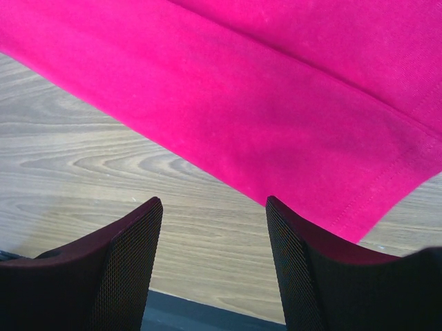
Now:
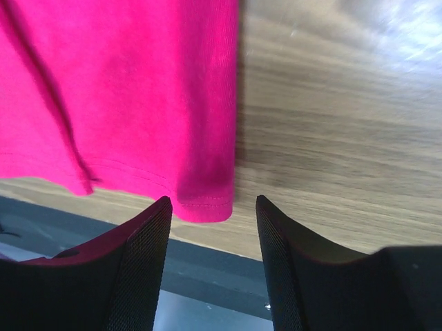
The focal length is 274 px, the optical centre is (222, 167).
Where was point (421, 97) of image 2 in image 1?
[214, 196]
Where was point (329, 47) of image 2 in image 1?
[174, 179]
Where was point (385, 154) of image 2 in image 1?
[218, 223]
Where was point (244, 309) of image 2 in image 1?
out of view
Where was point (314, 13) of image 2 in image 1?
[163, 168]
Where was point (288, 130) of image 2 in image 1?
[175, 214]
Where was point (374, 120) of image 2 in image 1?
[204, 207]
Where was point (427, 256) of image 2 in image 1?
on the gripper
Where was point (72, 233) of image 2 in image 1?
hidden
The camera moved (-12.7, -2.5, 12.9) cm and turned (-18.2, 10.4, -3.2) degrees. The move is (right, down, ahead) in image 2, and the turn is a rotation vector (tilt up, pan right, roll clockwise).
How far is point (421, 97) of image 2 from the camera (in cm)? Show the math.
In image 1: (214, 196)
Lens distortion: small
Corrected for the turn = (214, 196) rotated by (18.2, -10.4, 3.2) degrees = (163, 105)
Parallax in x = 163 − 421 = -258 px
Pixels from centre = 163 − 222 = -59 px
Depth = (focal length × move right − pixels from centre × move ahead) ÷ parallax = (274 × (-12.7) − (-59) × 12.9) ÷ (-258) = (-3479.8 − (-761.1)) ÷ (-258) = -2718.7 ÷ (-258) = 10.5 cm
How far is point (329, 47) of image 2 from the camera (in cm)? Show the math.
In image 1: (174, 179)
Lens distortion: small
Corrected for the turn = (174, 179) rotated by (18.2, -10.4, 3.2) degrees = (119, 84)
Parallax in x = 119 − 329 = -210 px
Pixels from centre = 119 − 222 = -103 px
Depth = (focal length × move right − pixels from centre × move ahead) ÷ parallax = (274 × (-12.7) − (-103) × 12.9) ÷ (-210) = (-3479.8 − (-1328.7)) ÷ (-210) = -2151.1 ÷ (-210) = 10.2 cm
